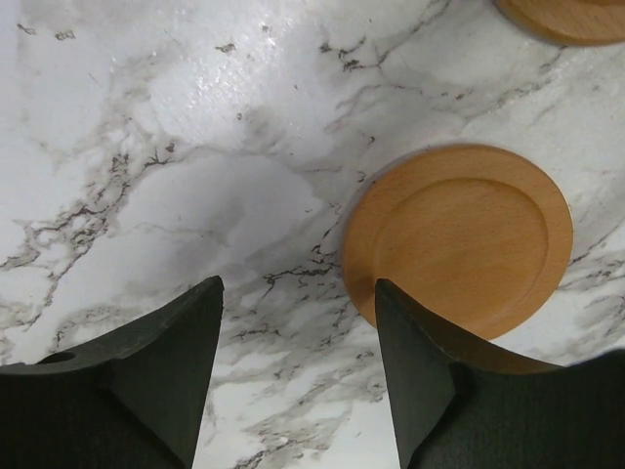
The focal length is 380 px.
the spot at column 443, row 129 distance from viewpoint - 13.7 centimetres.
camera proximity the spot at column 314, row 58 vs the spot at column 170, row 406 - The spot at column 170, row 406.
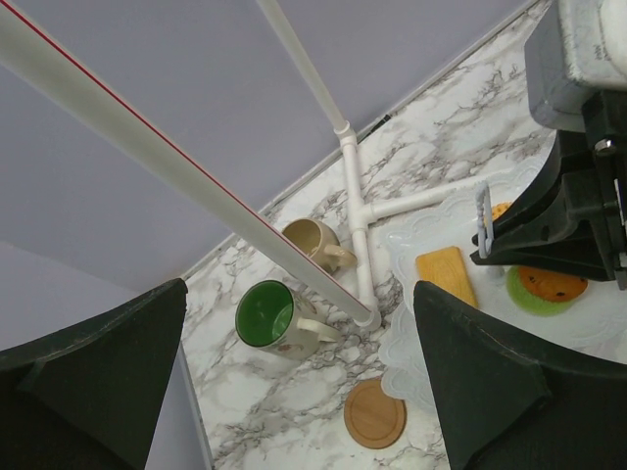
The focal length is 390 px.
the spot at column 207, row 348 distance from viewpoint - 72.5 centimetres.
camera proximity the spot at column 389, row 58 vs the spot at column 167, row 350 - The spot at column 167, row 350.
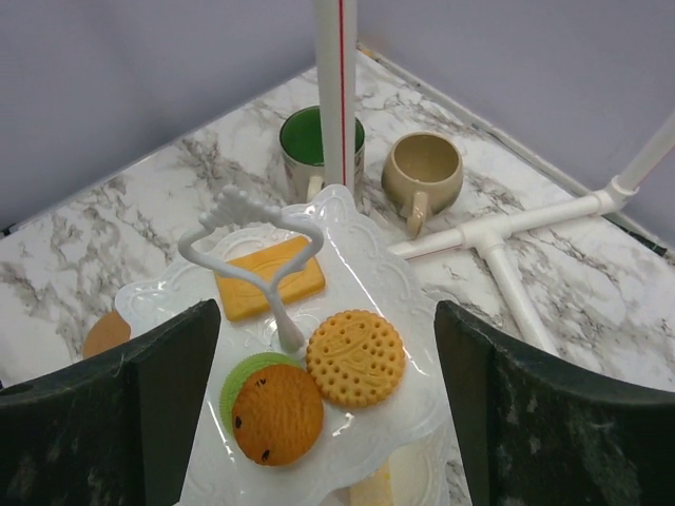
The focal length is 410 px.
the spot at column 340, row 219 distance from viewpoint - 24.7 centimetres.
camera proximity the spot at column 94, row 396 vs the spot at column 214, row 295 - The spot at column 94, row 396.
